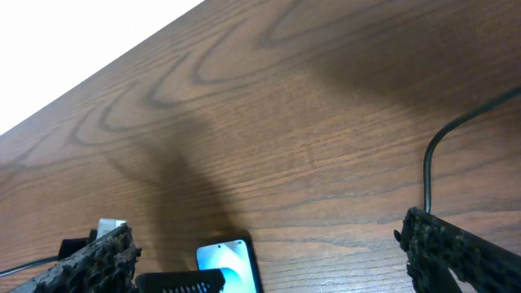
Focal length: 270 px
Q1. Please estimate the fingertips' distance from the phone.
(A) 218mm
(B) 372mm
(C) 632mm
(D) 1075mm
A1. (A) 218mm

